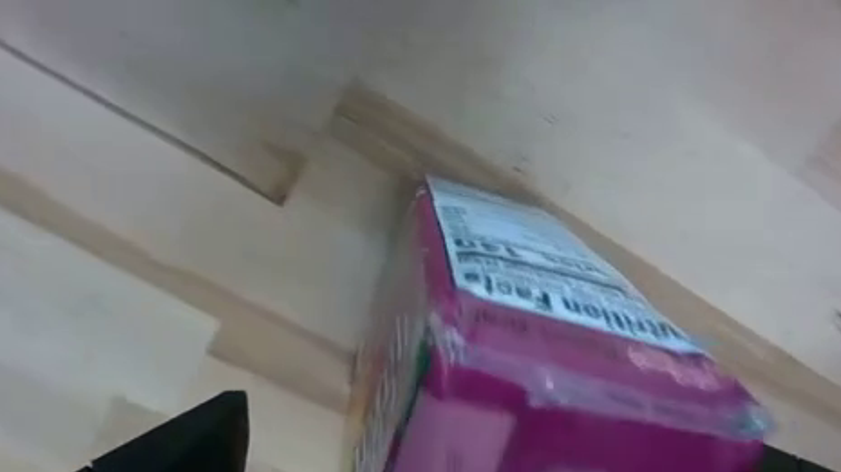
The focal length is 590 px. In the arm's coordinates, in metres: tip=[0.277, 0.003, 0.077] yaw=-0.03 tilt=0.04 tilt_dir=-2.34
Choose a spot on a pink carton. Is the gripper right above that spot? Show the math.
Pink carton: pixel (532, 471)
Going straight down, the gripper lands at: (441, 421)
Offset right in the picture ≈ 0.007 m
Offset up in the picture ≈ 0.018 m, ignoring height (the point only appears below the landing spot because of the viewpoint)
Picture right, in the arm's axes = (cos(yaw), sin(yaw)) = (cos(-0.03), sin(-0.03)) = (1.000, -0.030)
Picture up, in the arm's axes = (-sin(yaw), cos(yaw)) = (0.030, 1.000)
Move = offset right * picture right + offset up * picture up = 0.007 * (1.000, -0.030) + 0.018 * (0.030, 1.000) = (0.008, 0.018) m
Target = tip + move = (0.277, 0.003) + (0.008, 0.018) = (0.285, 0.021) m
Distance to move = sqrt(0.008^2 + 0.018^2) = 0.01970 m
Lined up (within 0.02 m)? 0.01970 < 0.02, so yes
